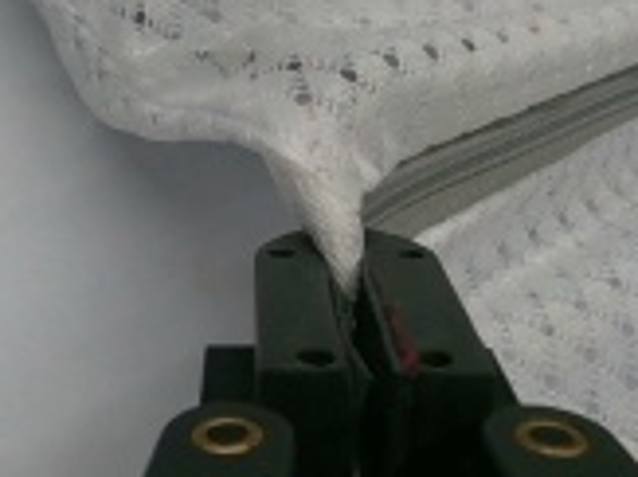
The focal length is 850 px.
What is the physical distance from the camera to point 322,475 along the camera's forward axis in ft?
0.260

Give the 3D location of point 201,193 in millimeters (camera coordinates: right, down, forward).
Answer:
(-25, -9, 179)

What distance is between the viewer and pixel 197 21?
0.147 m

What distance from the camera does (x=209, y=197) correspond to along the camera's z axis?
0.586 ft

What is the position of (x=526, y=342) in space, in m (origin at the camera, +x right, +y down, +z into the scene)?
(0.035, 0.018, 0.146)

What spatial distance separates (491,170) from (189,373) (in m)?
0.068

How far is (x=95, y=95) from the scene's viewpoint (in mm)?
150

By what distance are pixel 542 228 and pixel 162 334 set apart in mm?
74

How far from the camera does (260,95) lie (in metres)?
0.130

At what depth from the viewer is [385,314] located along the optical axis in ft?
0.295

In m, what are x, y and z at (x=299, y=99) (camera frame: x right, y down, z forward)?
(-0.003, -0.021, 0.127)

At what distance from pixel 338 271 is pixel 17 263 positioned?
0.256 ft

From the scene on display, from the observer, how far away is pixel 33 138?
0.178 meters

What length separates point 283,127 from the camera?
0.120m

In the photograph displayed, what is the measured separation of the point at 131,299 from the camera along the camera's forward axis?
15.7 cm

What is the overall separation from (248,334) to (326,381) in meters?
0.082

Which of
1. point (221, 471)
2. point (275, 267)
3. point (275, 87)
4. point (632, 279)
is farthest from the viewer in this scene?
point (632, 279)

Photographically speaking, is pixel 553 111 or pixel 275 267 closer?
pixel 275 267

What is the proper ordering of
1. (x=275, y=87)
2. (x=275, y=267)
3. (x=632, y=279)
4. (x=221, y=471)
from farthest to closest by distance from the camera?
(x=632, y=279) → (x=275, y=87) → (x=275, y=267) → (x=221, y=471)

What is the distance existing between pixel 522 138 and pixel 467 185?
17mm

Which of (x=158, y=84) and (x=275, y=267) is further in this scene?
(x=158, y=84)

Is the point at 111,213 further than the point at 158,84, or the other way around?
the point at 111,213
